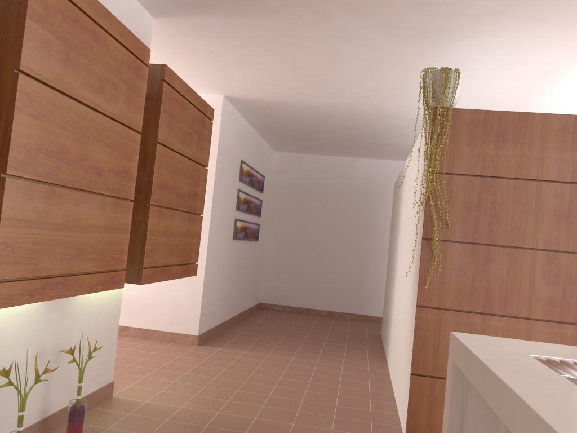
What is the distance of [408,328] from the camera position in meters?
3.31

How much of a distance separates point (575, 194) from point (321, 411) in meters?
2.07

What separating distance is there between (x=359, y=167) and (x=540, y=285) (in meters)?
5.05

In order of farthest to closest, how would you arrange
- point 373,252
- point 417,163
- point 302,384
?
point 373,252 → point 302,384 → point 417,163

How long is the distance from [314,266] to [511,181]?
16.5ft

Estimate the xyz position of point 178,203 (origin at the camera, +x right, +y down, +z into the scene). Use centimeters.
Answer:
(-68, -8, 308)

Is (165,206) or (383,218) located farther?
(383,218)

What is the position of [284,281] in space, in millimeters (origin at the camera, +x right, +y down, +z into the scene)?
(-57, 1011, 7830)

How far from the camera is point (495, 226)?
2925 mm

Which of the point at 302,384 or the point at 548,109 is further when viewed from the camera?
the point at 548,109

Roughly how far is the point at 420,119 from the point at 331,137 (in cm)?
153

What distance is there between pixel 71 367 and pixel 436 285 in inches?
83.3

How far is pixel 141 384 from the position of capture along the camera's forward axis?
11.6ft

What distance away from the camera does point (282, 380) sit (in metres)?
3.97

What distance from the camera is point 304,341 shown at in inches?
222

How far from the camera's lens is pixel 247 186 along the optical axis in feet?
20.8

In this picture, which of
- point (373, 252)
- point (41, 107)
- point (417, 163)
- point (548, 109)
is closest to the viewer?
point (41, 107)

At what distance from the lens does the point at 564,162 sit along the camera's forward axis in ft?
9.48

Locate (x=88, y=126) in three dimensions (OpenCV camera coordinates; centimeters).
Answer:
(-81, -36, 203)

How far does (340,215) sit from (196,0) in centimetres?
510

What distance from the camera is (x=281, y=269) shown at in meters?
7.85

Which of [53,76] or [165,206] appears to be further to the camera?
[165,206]

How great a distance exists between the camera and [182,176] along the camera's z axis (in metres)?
3.11
